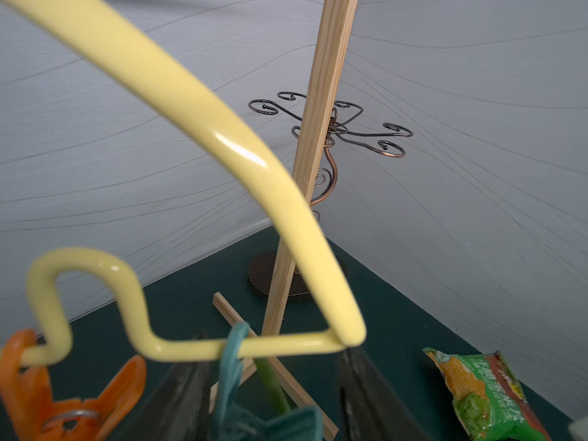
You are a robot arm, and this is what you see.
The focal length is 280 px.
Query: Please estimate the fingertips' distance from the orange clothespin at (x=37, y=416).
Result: The fingertips are 7.8 centimetres from the orange clothespin at (x=37, y=416).
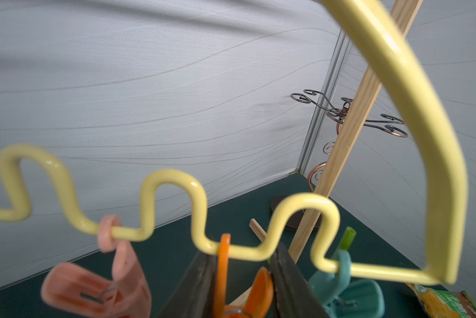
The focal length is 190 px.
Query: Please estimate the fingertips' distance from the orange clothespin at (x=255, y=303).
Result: The fingertips are 2.1 centimetres from the orange clothespin at (x=255, y=303).
